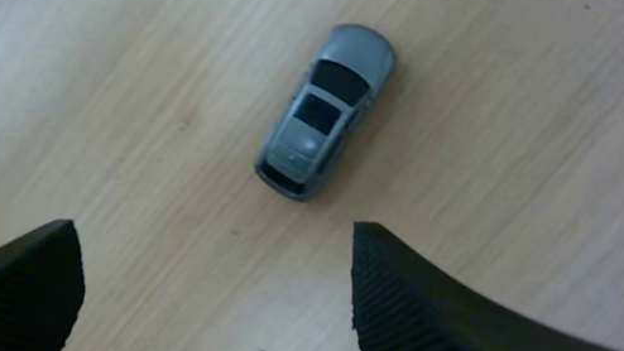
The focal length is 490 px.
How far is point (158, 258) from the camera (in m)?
0.20
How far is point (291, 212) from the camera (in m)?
0.19
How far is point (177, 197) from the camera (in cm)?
20.1
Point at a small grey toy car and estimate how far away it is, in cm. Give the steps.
Pixel: (327, 110)
Opposite edges: (278, 191), (373, 31)
Apparent span = √((373 - 278)² + (191 - 31)²) = 186 px
Actual span ≈ 6.7 cm
Distance = focal length × actual span / apparent span = 490 × 6.7 / 186 = 17.7 cm
